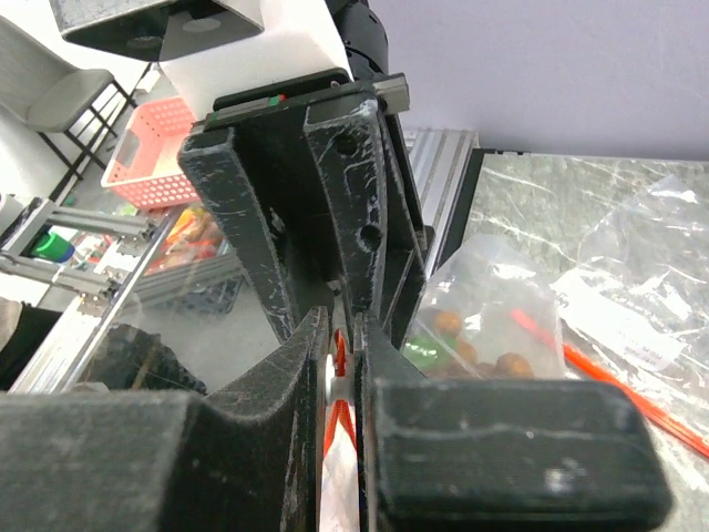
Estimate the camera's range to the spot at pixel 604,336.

roughly 475 millimetres

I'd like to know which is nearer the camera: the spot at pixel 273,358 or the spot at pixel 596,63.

the spot at pixel 273,358

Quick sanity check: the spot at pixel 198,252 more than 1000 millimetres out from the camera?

no

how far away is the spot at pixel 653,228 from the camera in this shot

roughly 527 millimetres

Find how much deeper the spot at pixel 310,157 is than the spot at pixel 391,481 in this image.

roughly 124 millimetres

